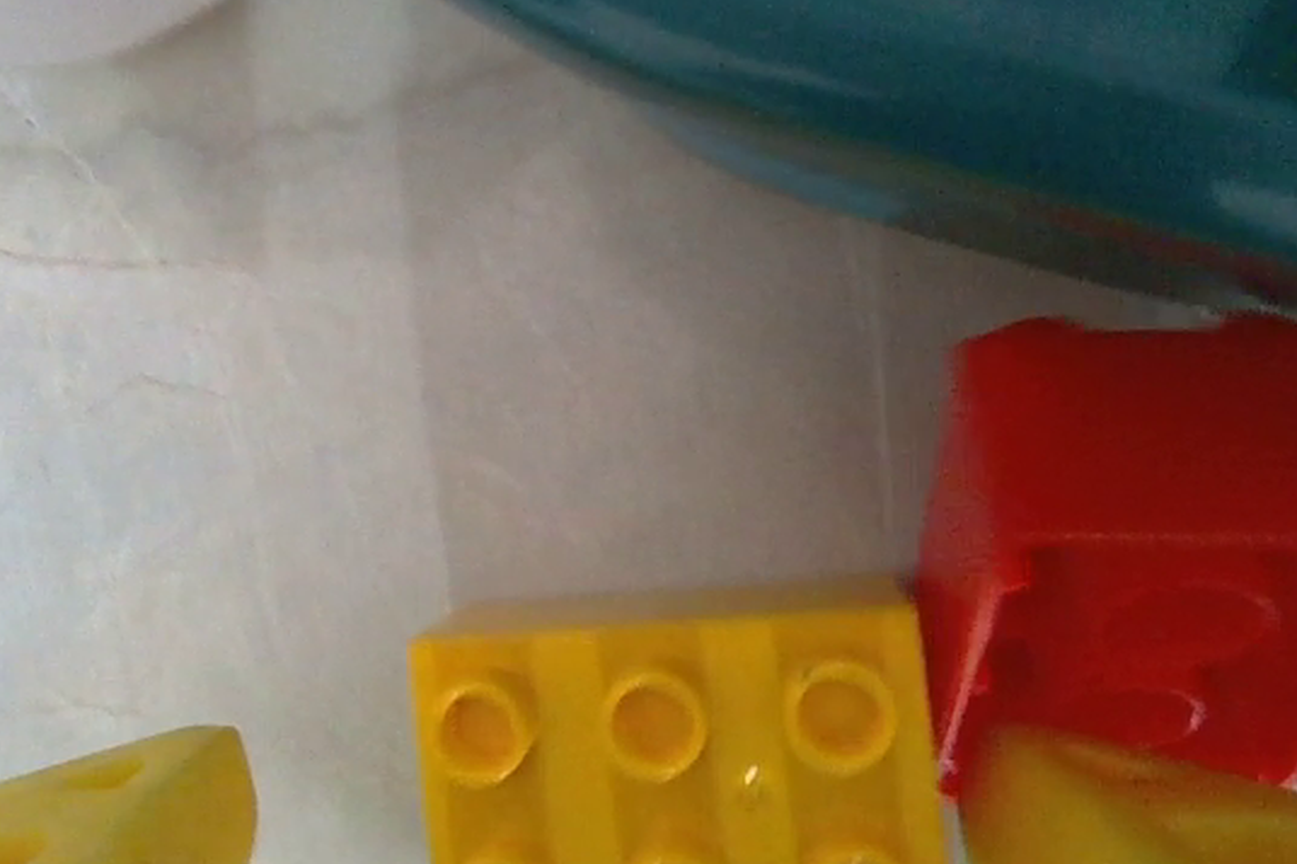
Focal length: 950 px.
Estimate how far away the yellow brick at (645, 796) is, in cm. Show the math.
Physical span ≈ 4.7 cm
Edges: (427, 818), (932, 769)
Span in pixels = √((932 - 427)² + (818 - 769)²) = 507 px
Depth = focal length · physical span / span in pixels = 950 · 4.7 / 507 = 8.8 cm
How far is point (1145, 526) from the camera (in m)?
0.076
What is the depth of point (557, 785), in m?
0.088
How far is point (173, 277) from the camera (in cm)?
11.7
